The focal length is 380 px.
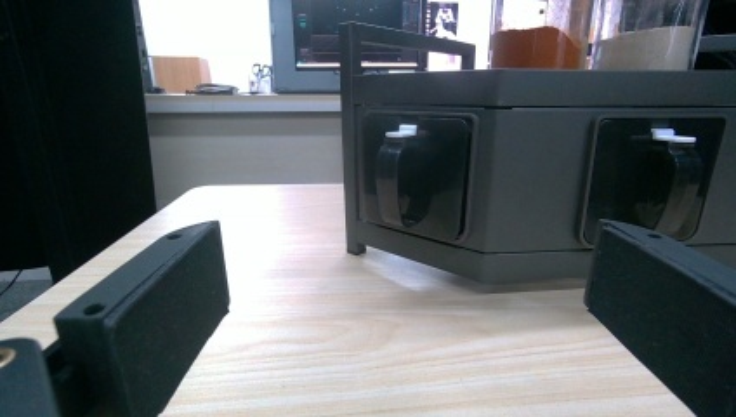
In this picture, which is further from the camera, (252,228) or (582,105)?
(252,228)

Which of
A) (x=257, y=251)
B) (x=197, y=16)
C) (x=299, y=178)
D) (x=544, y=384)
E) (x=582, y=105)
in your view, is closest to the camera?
(x=544, y=384)

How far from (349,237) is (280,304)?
81 millimetres

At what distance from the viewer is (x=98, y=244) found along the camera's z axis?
1.230m

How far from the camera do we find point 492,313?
0.674ft

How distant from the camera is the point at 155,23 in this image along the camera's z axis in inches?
108.16

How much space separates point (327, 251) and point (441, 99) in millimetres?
143

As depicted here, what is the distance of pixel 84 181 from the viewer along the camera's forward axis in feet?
3.902

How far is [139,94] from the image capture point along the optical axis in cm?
117.5

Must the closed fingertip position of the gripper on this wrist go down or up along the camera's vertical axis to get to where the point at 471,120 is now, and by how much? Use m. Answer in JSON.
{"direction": "up", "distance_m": 0.053}

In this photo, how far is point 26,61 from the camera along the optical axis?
1.086 m

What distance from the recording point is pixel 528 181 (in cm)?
20.0

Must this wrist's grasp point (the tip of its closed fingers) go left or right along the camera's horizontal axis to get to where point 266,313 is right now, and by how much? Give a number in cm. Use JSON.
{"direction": "left", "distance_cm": 6.4}

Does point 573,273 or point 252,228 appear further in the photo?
point 252,228

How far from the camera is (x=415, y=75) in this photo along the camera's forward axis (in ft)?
0.695

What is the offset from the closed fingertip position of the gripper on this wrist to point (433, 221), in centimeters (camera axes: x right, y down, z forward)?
(2.8, 0.0, 10.7)

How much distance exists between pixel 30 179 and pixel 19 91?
0.828 ft

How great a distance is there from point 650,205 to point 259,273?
0.769ft

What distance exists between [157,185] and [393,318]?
1.640 meters

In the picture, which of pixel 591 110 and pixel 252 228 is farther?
pixel 252 228

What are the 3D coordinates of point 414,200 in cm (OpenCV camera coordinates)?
(2.6, -0.5, 21.4)

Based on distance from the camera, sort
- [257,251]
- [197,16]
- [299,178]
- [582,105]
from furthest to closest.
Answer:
[197,16]
[299,178]
[257,251]
[582,105]

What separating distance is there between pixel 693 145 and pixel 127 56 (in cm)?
139.1

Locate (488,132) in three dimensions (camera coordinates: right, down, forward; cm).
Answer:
(6.1, -3.9, 19.1)

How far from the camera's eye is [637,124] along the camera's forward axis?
7.78 inches

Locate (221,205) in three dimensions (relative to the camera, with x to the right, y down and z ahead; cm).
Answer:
(-16.1, -0.4, 41.3)

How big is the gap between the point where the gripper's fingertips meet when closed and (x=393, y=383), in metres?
0.075
